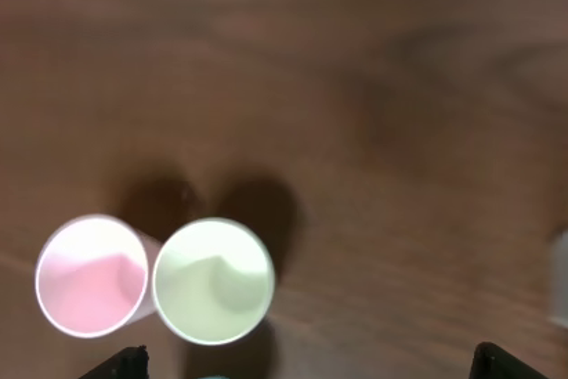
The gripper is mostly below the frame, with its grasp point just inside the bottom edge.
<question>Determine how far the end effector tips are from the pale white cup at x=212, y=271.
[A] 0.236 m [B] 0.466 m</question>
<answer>A</answer>
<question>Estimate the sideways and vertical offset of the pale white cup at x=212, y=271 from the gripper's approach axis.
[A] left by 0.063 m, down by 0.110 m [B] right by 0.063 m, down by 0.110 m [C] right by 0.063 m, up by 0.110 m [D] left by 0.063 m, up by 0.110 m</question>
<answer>A</answer>
